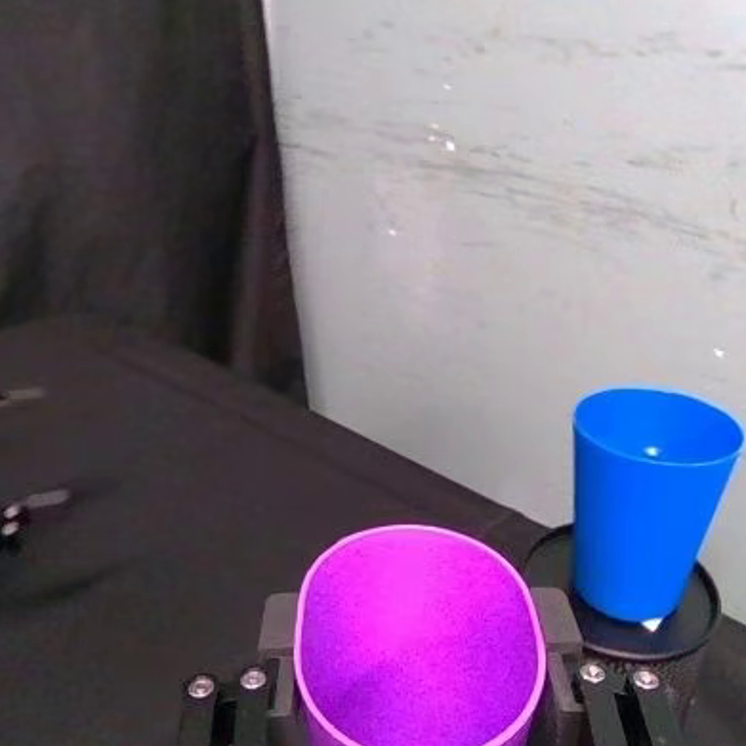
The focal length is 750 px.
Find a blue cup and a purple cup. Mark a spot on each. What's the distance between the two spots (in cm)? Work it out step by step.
Blue cup: at (643, 483), depth ≈ 26.9 cm
Purple cup: at (420, 645), depth ≈ 17.2 cm
Offset across the image ≈ 9.1 cm
Depth offset = 26.9 - 17.2 = 9.7 cm
Distance = √(offset across the image² + depth offset²) = √(9.1² + 9.7²) = 13.3 cm
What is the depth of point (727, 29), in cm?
57.1
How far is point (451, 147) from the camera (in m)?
0.80
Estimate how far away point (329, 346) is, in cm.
107.4
